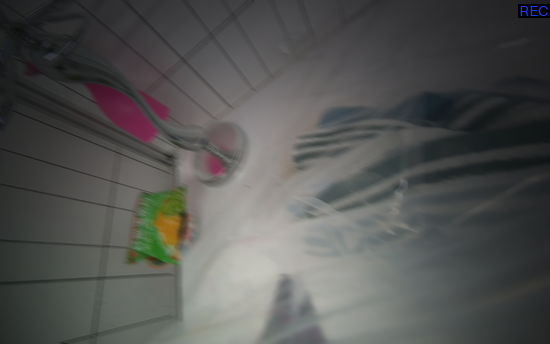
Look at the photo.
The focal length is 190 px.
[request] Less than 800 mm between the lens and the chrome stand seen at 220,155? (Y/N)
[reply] Y
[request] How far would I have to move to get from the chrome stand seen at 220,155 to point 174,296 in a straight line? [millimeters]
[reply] 288 mm
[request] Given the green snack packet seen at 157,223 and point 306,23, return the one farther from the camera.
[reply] point 306,23
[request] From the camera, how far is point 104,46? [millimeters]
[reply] 369 mm
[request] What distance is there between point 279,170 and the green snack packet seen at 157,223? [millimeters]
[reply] 239 mm
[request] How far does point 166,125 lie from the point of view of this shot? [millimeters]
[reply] 346 mm
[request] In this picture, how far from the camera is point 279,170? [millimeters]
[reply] 359 mm
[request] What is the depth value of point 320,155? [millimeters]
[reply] 324 mm
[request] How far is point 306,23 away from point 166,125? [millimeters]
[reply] 363 mm
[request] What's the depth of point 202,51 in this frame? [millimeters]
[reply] 423 mm
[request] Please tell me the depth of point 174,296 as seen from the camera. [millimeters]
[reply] 395 mm
